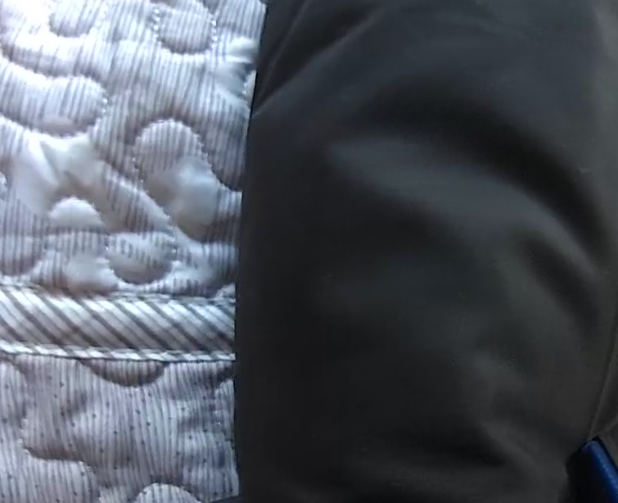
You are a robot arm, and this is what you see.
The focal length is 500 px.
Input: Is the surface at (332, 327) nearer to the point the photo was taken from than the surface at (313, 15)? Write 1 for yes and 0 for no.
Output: 1
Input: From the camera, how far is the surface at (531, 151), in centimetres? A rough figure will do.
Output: 9
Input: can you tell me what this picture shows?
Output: a close-up of a smooth, dark fabric item next to a pale striped quilted cloth, with a bit of something blue in the bottom right corner.
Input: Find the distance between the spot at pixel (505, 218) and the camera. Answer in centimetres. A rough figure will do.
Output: 8
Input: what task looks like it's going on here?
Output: it's hard to tell, but it may be handling the dark fabric item lying on the quilted cloth.
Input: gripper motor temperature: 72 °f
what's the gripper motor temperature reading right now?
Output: the gripper motor temperature is 72 °f.
